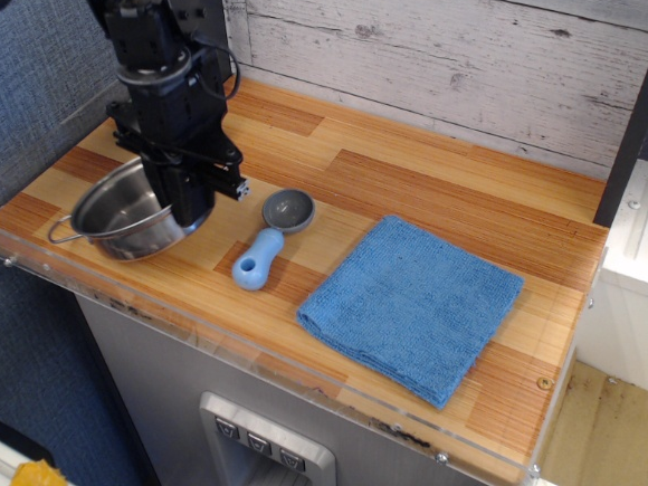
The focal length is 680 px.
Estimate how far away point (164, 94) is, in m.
0.359
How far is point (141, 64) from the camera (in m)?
0.352
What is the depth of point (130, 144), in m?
0.422
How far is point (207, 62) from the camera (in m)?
0.377
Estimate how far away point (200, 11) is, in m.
0.368
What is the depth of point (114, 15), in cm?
33.4
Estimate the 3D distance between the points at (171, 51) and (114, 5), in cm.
3.5
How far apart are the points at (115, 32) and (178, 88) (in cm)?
4.3
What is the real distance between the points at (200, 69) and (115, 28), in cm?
5.2
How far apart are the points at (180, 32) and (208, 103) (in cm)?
5.4
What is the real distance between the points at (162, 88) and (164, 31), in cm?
2.9
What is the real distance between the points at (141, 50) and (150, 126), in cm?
5.0
